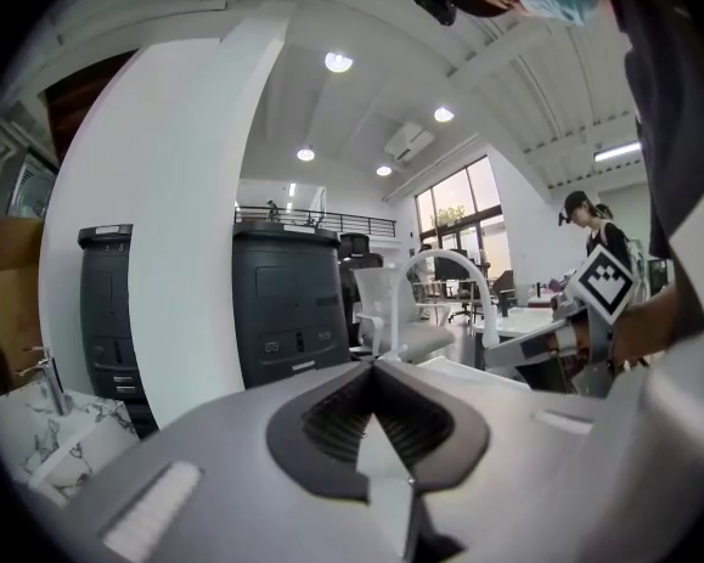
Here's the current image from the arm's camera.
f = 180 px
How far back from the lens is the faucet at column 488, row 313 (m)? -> 0.25 metres
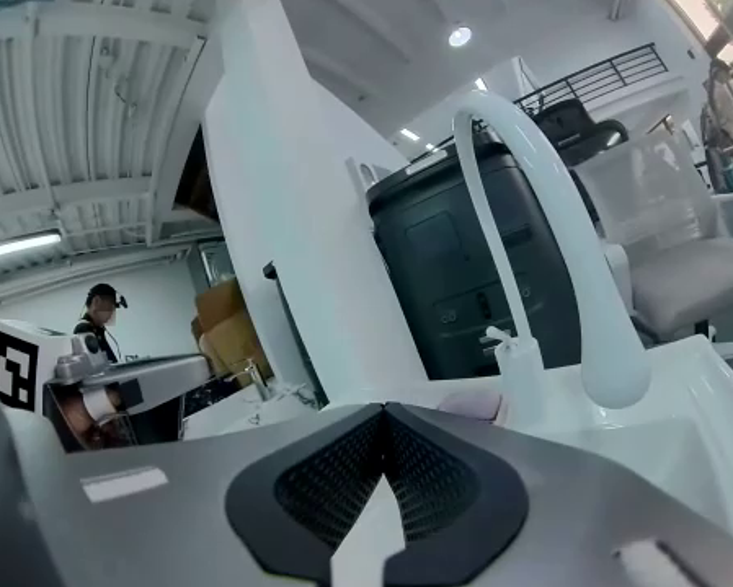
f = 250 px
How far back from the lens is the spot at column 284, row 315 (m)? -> 1.33 metres
